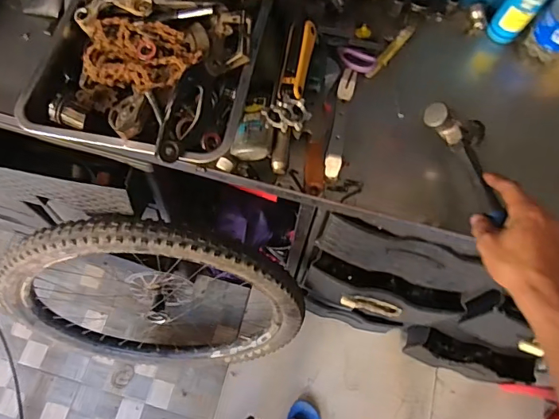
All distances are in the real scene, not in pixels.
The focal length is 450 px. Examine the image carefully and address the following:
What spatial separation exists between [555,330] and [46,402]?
4.347ft

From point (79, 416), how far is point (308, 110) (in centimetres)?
112.6

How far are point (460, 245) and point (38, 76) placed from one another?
63.5cm

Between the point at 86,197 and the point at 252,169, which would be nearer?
the point at 252,169

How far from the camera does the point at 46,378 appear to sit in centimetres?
129.8

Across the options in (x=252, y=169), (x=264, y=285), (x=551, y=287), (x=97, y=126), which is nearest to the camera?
(x=551, y=287)

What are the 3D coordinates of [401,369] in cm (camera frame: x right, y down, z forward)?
(35.8, 46.8, 135.6)

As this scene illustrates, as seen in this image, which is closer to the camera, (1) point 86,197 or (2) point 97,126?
(2) point 97,126

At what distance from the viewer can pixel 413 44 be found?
754mm

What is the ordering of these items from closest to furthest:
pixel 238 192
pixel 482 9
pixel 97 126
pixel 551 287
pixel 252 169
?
pixel 551 287, pixel 97 126, pixel 252 169, pixel 482 9, pixel 238 192

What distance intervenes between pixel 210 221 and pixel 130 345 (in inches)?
16.07

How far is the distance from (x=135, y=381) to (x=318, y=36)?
1090mm

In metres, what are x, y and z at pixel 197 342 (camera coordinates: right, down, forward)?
(-0.244, 0.393, 1.352)

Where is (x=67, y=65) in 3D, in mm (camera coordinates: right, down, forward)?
(-300, -204, 628)

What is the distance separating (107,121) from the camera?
55.7 cm

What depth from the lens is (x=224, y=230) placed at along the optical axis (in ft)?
4.07

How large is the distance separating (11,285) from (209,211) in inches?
20.30

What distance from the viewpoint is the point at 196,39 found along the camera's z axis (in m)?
0.61

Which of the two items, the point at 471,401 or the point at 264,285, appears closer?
the point at 264,285

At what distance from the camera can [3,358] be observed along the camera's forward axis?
1305 millimetres

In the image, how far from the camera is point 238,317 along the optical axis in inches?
55.14

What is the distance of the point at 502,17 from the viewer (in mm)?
718

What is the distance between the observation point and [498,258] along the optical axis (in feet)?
1.56
